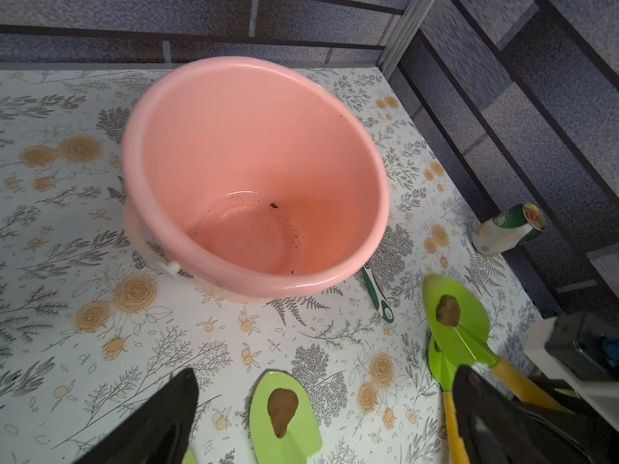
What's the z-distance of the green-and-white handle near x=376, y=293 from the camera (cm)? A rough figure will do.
40cm or so.
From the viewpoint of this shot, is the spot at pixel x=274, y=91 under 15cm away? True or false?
false
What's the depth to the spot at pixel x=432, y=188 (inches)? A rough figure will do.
Estimated at 22in.
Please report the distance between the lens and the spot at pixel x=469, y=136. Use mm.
It's about 610mm away.
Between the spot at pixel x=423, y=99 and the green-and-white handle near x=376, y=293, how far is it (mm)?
It comes to 544mm.
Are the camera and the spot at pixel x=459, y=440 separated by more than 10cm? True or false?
true
